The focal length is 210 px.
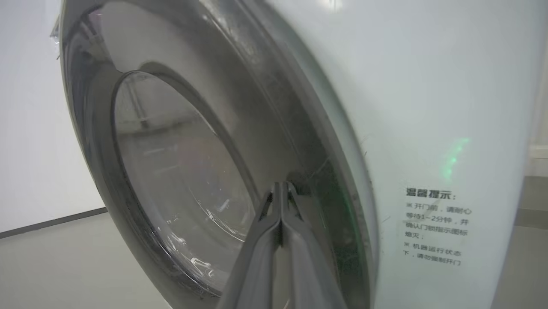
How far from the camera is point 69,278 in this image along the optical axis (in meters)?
0.875

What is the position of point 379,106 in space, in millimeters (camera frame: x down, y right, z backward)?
(-25, 58, -114)

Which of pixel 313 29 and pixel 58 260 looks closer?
pixel 313 29

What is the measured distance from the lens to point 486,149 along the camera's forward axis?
0.093 metres

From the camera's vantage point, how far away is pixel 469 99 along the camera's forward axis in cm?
9.2

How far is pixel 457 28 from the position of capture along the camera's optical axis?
0.086 meters

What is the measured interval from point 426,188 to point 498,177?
30 mm

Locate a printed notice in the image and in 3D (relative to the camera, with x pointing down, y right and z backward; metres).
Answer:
(432, 228), at (0.041, 0.089, -0.114)

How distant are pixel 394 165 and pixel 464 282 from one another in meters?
0.077

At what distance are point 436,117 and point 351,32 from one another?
0.061 meters

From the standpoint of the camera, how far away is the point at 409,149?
0.112 meters

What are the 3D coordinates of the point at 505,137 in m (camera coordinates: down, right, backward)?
(-0.007, 0.103, -0.088)

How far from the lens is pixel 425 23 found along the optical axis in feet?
0.301

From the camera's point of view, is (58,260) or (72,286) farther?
(58,260)

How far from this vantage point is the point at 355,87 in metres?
0.118

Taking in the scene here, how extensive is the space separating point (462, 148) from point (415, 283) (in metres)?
0.090

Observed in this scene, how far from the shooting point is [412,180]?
4.52 inches

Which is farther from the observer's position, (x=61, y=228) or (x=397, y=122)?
(x=61, y=228)
